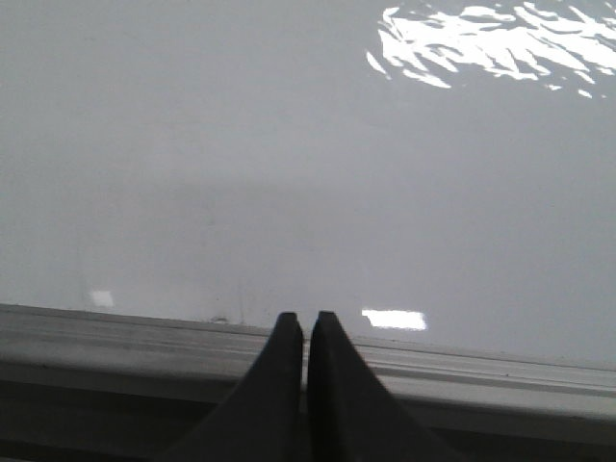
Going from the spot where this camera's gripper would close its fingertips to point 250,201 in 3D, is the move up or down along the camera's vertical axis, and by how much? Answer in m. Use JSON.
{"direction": "up", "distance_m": 0.037}

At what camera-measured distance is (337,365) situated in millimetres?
88

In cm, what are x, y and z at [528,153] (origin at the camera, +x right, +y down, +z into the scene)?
(7.8, -2.1, 16.9)

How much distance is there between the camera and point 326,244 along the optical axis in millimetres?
172

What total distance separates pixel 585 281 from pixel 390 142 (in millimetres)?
82

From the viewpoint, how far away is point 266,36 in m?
0.180

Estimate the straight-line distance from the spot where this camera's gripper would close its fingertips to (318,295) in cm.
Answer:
5.4

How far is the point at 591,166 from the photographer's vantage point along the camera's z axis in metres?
0.167

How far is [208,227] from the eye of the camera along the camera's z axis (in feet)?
0.574

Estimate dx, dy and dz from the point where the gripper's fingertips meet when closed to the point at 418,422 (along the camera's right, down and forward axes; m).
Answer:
(0.017, -0.001, -0.043)

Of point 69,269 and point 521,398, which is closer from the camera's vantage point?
point 521,398

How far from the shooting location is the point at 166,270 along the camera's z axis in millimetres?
175

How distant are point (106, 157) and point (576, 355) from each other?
18.1cm

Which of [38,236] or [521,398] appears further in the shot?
[38,236]

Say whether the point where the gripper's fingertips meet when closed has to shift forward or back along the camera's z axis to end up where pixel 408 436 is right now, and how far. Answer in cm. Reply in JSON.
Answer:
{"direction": "back", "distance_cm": 4.9}

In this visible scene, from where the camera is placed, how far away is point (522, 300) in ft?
0.539

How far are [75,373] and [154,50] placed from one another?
4.69 inches

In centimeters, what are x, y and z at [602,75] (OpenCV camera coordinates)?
(10.7, -5.0, 17.4)

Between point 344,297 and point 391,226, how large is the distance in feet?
0.100

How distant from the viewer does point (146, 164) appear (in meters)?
0.179

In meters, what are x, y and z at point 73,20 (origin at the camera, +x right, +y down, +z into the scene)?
(-0.090, -0.073, 0.184)

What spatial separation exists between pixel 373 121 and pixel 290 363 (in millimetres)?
109

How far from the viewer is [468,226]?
0.552ft

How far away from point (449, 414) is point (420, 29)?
136 millimetres
